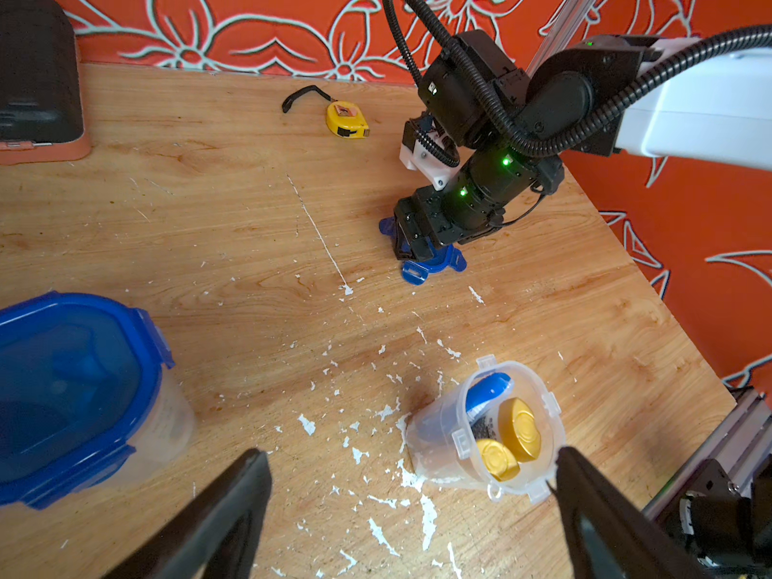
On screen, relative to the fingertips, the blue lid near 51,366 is higher.
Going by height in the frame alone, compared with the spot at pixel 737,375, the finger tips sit lower.
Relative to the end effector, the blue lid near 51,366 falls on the left.
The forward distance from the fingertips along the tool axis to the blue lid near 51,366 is 5.3 cm.
